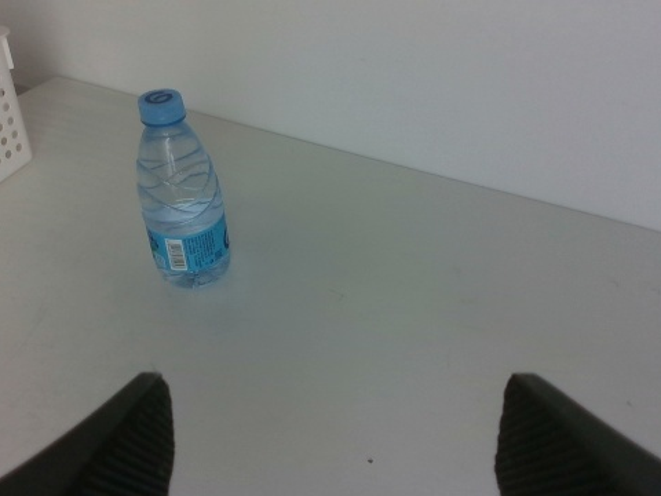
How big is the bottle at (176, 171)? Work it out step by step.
Actual span ≈ 16.6 cm
Opposite edges: (161, 90), (197, 285)
Span in pixels = √((197 - 161)² + (285 - 90)²) = 198 px
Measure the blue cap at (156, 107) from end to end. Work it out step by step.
Actual span ≈ 3.1 cm
Opposite edges: (140, 109), (184, 104)
Span in pixels = √((184 - 140)² + (109 - 104)²) = 44 px
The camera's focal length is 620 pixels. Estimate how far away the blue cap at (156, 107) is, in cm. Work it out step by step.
Distance from the camera = focal length · actual span / span in pixels = 620 · 3.1 / 44 = 43.7 cm
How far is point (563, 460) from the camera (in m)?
0.093
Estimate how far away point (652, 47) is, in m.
0.492
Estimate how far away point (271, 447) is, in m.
0.414
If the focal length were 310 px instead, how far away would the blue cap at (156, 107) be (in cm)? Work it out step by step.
Distance from the camera = focal length · actual span / span in pixels = 310 · 3.1 / 44 = 21.8 cm
